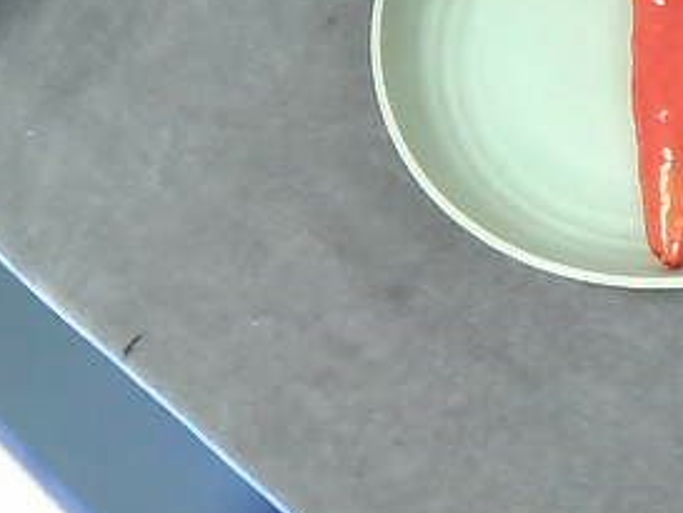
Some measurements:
**How much distance lies between the carrot at pixel (679, 3) and the spot at (83, 133), point to point? Use mm.**
226 millimetres

**Is the carrot at pixel (679, 3) at less than 160 millimetres from the camera?**
no

**Straight-line distance, the spot at (1, 106) to the spot at (183, 253)? Use mm.**
112 millimetres

**Need depth of the spot at (83, 133) from the camera. Use mm.**
444 millimetres

**Distance of the spot at (566, 281) from camera < 900 millimetres?**
yes

**Report the depth value at the spot at (539, 436). Use mm.**
342 millimetres

**Can you tell how far the spot at (223, 118) is from the camera? Use mm.**
425 millimetres

**Tell me if the spot at (291, 236) is nearer to the camera than 560 millimetres.**
yes

